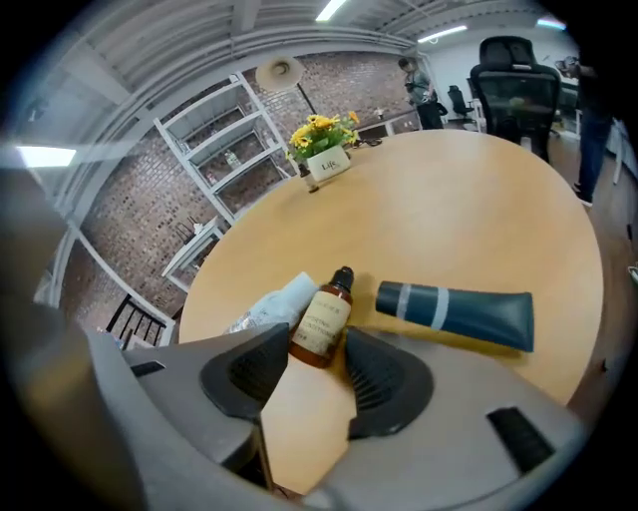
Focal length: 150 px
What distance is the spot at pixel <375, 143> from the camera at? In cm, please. 52 cm
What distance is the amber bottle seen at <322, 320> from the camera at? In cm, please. 11 cm
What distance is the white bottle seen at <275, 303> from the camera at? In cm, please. 12 cm
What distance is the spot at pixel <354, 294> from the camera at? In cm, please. 13 cm
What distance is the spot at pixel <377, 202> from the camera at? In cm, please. 22 cm
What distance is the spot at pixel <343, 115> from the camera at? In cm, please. 213 cm
